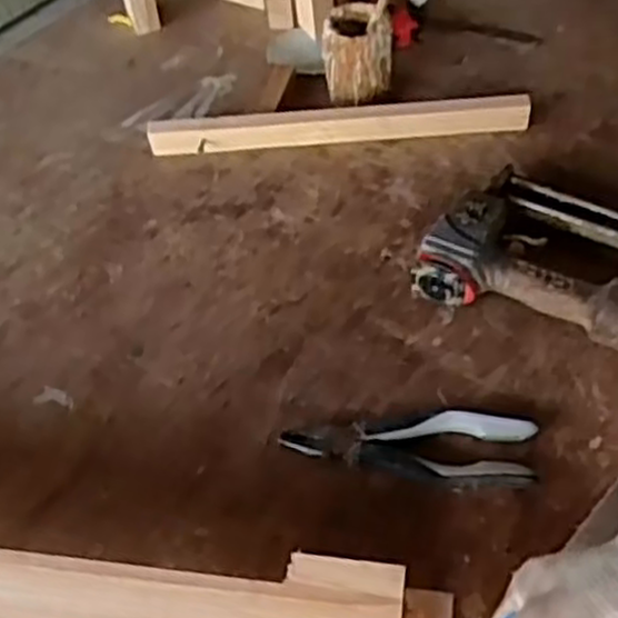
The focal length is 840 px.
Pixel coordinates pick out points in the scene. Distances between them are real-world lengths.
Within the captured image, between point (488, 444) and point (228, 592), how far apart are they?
25.2 centimetres

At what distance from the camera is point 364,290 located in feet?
2.516

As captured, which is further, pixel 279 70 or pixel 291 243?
pixel 279 70

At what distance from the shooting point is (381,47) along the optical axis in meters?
0.823

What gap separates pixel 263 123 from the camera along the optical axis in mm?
843

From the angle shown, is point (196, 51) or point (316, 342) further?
point (196, 51)

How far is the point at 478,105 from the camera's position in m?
0.827

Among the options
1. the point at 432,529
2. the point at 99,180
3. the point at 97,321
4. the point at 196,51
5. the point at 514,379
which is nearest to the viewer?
the point at 432,529

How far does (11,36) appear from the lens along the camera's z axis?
192.9 cm

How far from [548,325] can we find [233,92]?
1.346ft

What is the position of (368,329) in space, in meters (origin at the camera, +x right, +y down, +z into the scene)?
(0.053, 0.018, 0.742)

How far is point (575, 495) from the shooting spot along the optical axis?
2.057 feet

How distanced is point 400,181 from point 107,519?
0.416 metres

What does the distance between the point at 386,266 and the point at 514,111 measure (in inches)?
8.09

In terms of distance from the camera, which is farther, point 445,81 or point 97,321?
point 445,81

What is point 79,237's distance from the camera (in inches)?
32.40

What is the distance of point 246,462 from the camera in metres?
0.677

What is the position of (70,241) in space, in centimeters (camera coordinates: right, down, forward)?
(-22.7, -6.3, 81.9)

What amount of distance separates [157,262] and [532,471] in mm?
394

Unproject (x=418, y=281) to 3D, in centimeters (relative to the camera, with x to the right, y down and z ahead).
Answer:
(9.4, -2.3, 72.2)

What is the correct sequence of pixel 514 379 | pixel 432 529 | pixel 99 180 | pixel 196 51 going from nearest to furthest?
pixel 432 529 < pixel 514 379 < pixel 99 180 < pixel 196 51

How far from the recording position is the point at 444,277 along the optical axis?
0.705 meters

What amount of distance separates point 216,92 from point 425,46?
22.9 centimetres
